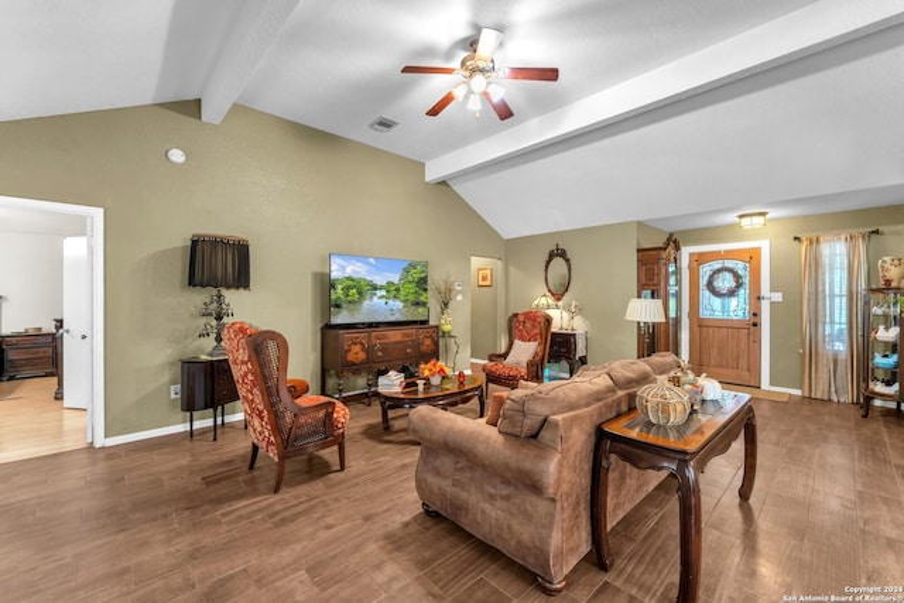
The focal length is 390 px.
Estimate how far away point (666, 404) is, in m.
1.810
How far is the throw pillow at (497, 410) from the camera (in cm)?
209.8
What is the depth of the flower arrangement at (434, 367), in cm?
383.2
